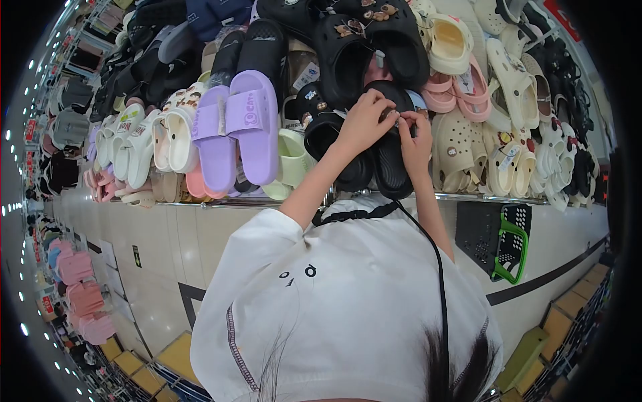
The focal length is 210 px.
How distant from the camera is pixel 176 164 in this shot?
461 mm

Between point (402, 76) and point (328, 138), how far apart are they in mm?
212

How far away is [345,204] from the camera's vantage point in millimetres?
442

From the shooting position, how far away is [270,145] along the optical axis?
408 millimetres

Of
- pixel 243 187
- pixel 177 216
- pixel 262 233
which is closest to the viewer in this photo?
pixel 262 233

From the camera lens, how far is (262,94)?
36.3cm

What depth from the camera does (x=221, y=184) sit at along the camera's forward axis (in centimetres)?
46.6

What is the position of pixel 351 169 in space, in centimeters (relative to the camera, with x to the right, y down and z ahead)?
(8.0, -6.2, 38.0)

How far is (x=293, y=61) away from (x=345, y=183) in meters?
0.354

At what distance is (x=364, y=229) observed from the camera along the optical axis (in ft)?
1.104

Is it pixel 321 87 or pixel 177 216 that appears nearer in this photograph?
pixel 321 87

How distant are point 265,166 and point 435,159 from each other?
1.458ft

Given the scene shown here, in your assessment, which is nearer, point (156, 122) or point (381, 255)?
point (381, 255)

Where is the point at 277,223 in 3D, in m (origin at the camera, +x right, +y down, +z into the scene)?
(-0.049, 0.034, 0.324)

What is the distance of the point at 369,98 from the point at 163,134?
59.9 cm

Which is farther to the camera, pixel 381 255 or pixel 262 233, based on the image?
pixel 262 233

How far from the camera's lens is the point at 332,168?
1.078 feet

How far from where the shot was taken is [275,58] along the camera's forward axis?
0.377m

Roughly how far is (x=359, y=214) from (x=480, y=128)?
0.460 m

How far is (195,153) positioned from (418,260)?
52.9 cm

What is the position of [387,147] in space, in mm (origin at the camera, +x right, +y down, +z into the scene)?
(161, -111, 387)

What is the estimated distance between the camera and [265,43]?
1.174 ft

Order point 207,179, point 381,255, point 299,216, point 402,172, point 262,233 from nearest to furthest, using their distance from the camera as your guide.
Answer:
point 381,255 → point 262,233 → point 299,216 → point 402,172 → point 207,179
